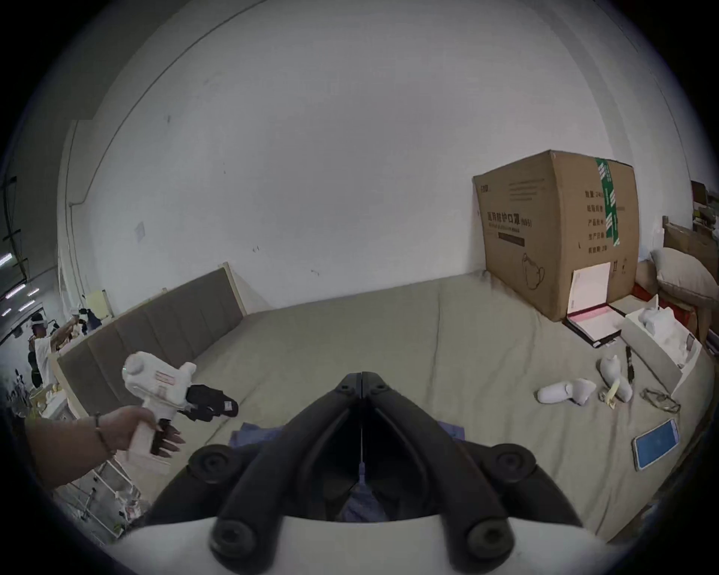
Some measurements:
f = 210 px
Input: Could you work out the distance between the point at (346, 233) and the point at (511, 167)?
[A] 0.361 meters
[B] 1.231 meters
[C] 0.818 meters
[D] 0.544 meters
Output: [C]
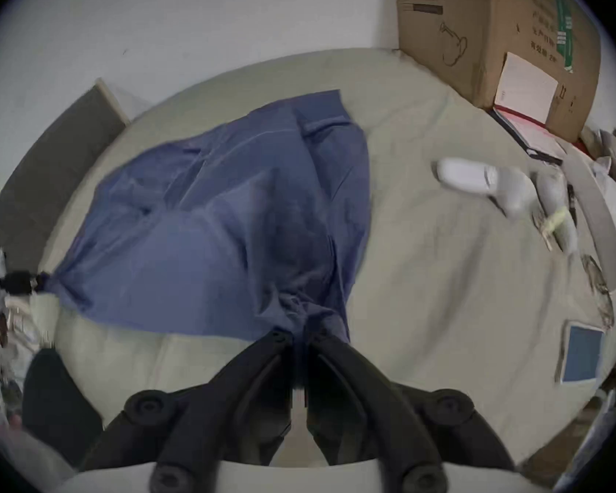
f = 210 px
Input: Could you work out the distance between the point at (210, 101) and the point at (340, 272)?
[A] 0.329 meters
[B] 0.181 meters
[C] 0.597 meters
Output: [C]
